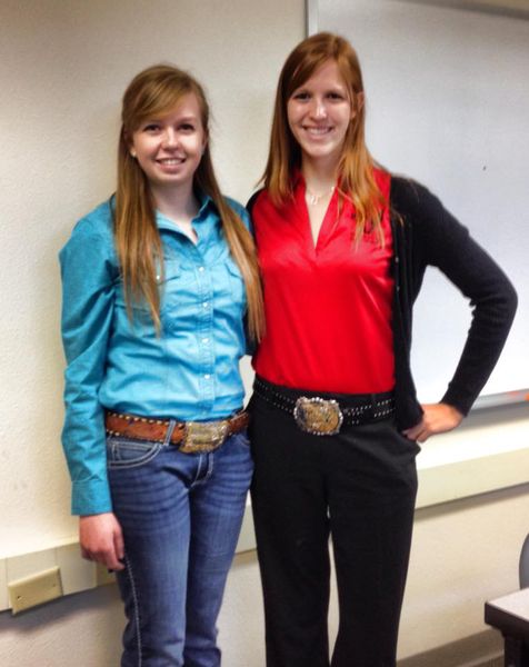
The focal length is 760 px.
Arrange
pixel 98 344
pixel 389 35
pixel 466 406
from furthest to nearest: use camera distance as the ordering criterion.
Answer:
pixel 389 35 > pixel 466 406 > pixel 98 344

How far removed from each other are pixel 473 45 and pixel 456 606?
5.07 ft

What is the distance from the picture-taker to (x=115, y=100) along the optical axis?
1.50 m

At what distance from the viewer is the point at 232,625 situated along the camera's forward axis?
72.4 inches

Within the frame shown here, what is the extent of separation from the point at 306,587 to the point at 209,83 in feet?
3.40

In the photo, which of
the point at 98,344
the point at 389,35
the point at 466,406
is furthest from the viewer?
the point at 389,35

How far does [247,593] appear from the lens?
184cm

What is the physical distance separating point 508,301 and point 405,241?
24cm

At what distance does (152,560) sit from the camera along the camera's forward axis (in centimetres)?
125

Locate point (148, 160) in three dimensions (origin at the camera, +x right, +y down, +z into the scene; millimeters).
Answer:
(-192, -286, 1265)

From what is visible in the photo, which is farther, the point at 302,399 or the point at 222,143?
the point at 222,143

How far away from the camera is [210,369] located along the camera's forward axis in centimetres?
129

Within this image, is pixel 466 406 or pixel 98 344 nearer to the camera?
pixel 98 344

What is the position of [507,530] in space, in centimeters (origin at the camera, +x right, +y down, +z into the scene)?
(72, 58, 226)

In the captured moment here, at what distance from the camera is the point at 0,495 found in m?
1.50

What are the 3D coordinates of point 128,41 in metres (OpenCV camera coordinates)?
(-0.27, -0.58, 1.51)

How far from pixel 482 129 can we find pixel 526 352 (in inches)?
25.7

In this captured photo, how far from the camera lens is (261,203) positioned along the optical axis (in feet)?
4.79

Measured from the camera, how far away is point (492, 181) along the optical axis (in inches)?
81.3

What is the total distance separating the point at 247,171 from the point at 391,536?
0.84 m

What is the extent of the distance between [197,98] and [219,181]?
1.24ft

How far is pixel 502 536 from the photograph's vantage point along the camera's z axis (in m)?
2.26
